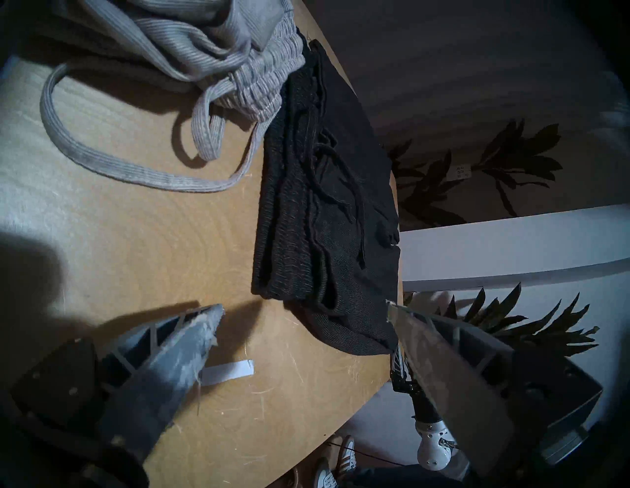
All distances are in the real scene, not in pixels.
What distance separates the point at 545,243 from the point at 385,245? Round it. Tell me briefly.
Roughly 70 cm.
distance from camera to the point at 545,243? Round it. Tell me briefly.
70 cm, roughly.
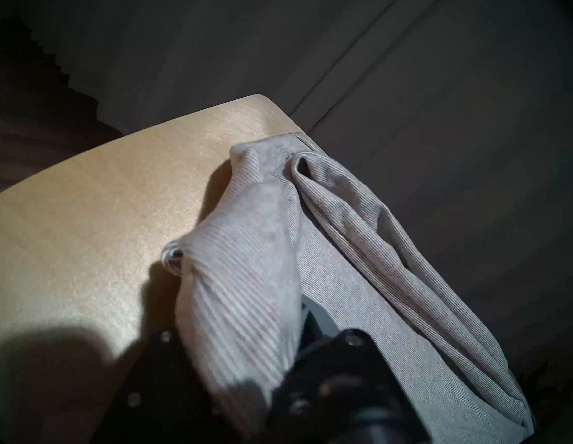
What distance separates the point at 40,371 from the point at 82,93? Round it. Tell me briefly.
Roughly 139 cm.
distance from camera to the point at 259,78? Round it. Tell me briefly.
73 cm, roughly.
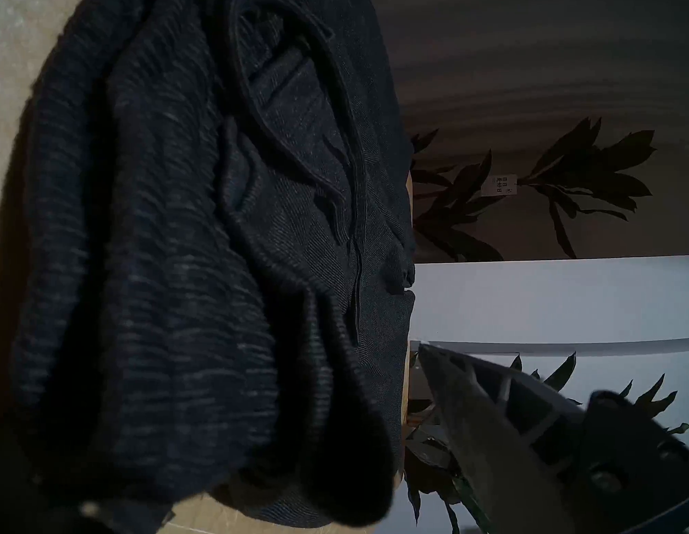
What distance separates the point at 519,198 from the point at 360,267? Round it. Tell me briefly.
Roughly 122 cm.
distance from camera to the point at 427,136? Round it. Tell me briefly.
123 cm, roughly.
